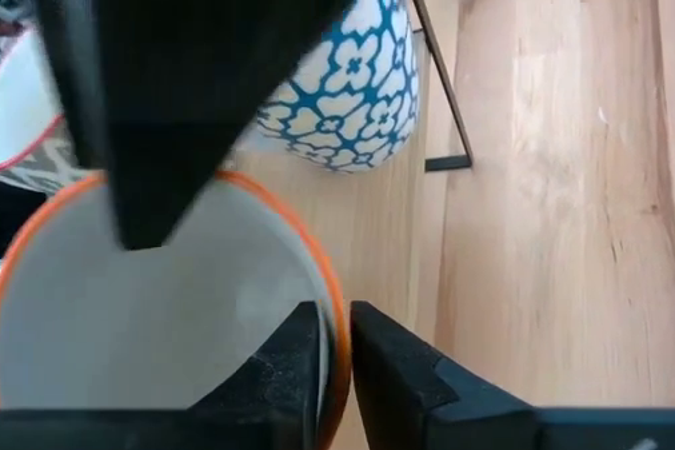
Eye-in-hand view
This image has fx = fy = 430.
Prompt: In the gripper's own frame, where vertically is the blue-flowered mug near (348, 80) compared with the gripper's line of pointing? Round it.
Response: Up 0.06 m.

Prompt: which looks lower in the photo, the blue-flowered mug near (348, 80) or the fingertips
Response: The fingertips.

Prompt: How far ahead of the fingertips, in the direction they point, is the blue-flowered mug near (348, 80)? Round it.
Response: 0.06 m.

